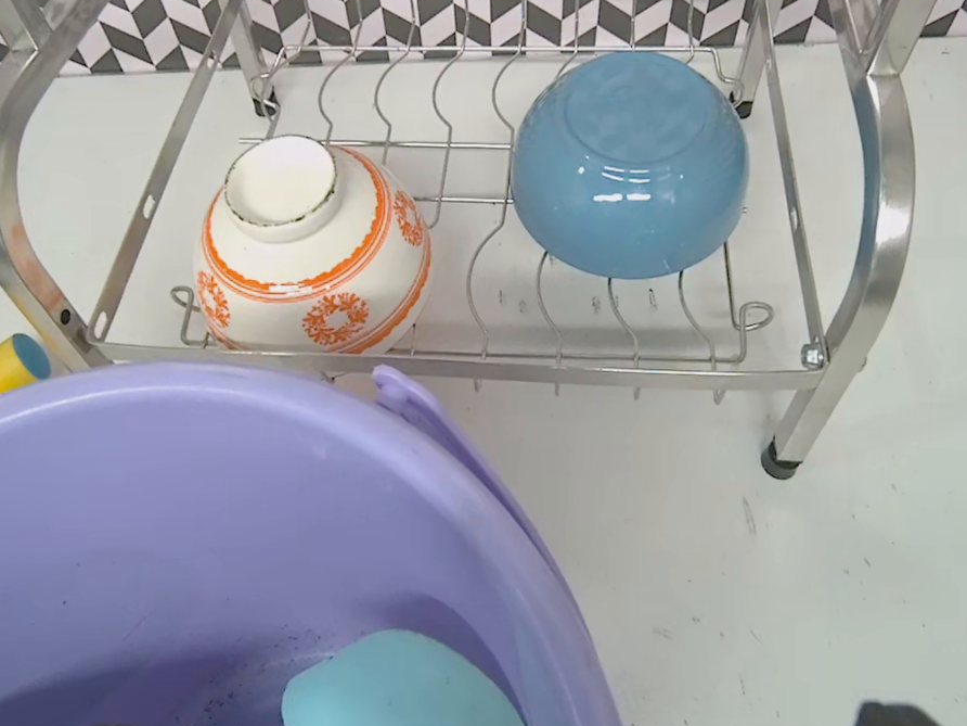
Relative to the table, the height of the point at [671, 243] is 7.4 centimetres.
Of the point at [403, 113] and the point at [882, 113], the point at [882, 113] is higher.
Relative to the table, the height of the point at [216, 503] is 14.1 centimetres.
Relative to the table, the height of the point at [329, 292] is 9.0 centimetres.
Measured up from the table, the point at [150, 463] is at 16.0 centimetres.
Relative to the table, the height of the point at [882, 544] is 0.0 centimetres.
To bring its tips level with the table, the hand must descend 21.8 centimetres.
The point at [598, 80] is 10.3 centimetres above the table.
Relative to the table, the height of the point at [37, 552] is 14.4 centimetres.
